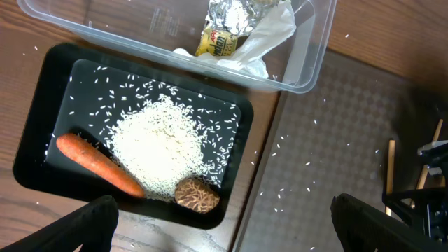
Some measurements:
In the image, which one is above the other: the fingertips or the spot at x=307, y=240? The fingertips.
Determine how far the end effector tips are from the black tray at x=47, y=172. 33.6cm.
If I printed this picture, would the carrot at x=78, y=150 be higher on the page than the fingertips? Yes.
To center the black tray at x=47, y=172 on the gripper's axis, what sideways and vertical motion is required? Left 25.1cm / down 12.6cm.
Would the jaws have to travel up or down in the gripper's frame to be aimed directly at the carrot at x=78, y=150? Down.
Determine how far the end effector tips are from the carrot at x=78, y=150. 28.0cm.
